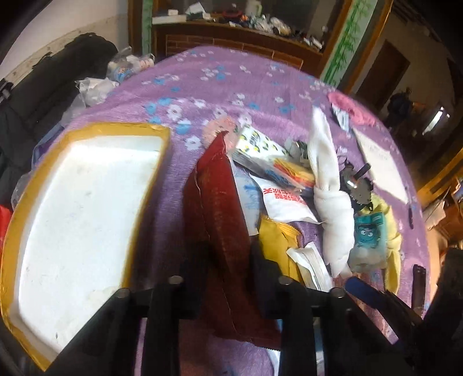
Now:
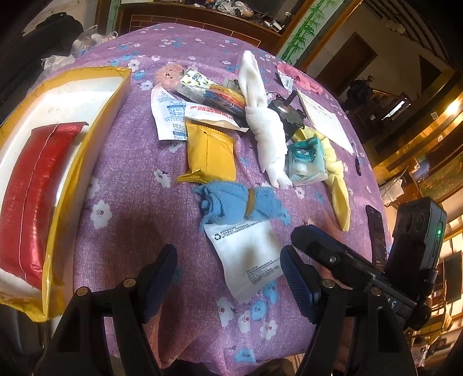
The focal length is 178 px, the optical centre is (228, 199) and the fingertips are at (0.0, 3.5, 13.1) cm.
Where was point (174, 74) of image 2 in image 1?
[225, 131]
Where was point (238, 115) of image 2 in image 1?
[305, 195]
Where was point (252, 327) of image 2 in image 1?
out of view
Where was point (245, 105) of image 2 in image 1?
[314, 185]
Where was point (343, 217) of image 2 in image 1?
[392, 292]
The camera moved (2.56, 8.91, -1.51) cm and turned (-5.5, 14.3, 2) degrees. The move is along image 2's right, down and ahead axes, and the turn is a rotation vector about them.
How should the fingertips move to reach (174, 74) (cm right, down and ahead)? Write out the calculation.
Match in image 1: (225, 131)
Lens distortion: too large to triangulate
Estimated depth ≈ 21.7 cm
Right of the camera ≈ -8.5 cm
Down from the camera ≈ -19.4 cm
From the fingertips = (right, down, depth) − fingertips = (-8.5, -19.4, 21.7) − (0.0, 3.5, 13.1) = (-8.5, -22.9, 8.6) cm
Would closing now pinch that exact spot? no
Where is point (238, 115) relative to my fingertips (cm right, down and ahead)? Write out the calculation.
Match in image 1: (305, 195)
Lens distortion: too large to triangulate
Estimated depth ≈ 22.3 cm
Right of the camera ≈ 1.4 cm
Down from the camera ≈ -11.5 cm
From the fingertips = (right, down, depth) − fingertips = (1.4, -11.5, 22.3) − (0.0, 3.5, 13.1) = (1.4, -15.0, 9.2) cm
Would closing now pinch that exact spot? no
